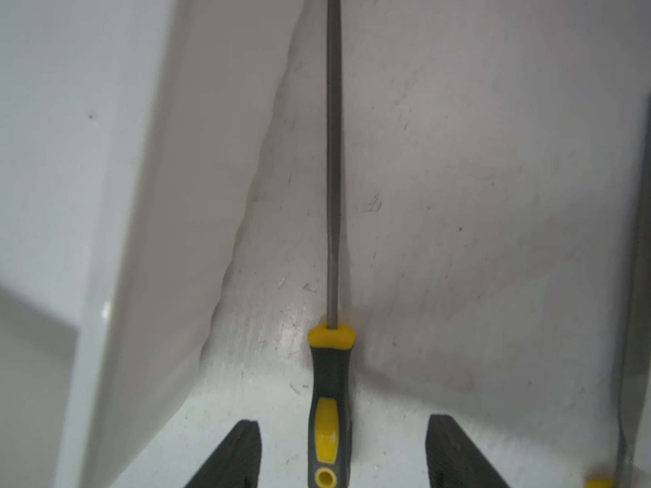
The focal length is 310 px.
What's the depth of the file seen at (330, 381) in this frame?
Maybe 111 mm.
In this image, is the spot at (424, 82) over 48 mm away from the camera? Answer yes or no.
Yes.
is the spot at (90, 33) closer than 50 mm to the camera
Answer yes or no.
No.
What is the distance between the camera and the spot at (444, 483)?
I'd say 63 mm.
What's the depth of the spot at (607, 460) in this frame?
Its depth is about 107 mm.
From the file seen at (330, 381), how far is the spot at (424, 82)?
They're about 100 mm apart.
